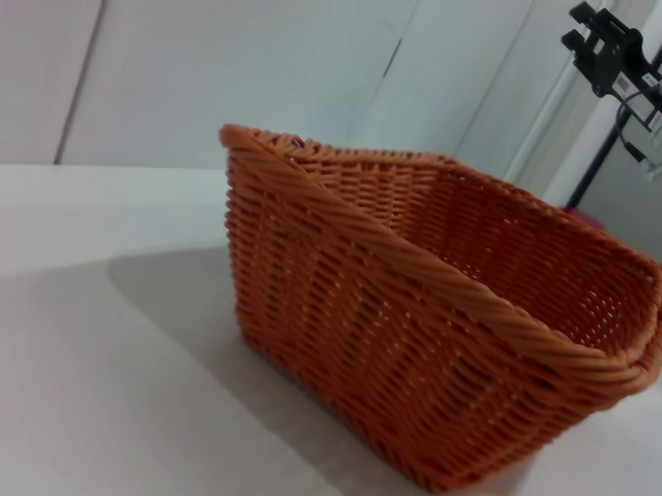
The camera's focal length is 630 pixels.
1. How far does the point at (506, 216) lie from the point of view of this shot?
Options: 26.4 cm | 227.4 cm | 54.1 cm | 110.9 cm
54.1 cm
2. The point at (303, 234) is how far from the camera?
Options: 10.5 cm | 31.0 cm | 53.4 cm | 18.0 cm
31.0 cm
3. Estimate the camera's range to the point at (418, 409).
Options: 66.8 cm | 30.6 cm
30.6 cm
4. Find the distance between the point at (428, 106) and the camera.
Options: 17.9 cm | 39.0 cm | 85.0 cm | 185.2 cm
85.0 cm
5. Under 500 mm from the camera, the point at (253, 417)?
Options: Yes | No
Yes
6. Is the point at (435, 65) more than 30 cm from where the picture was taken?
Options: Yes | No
Yes
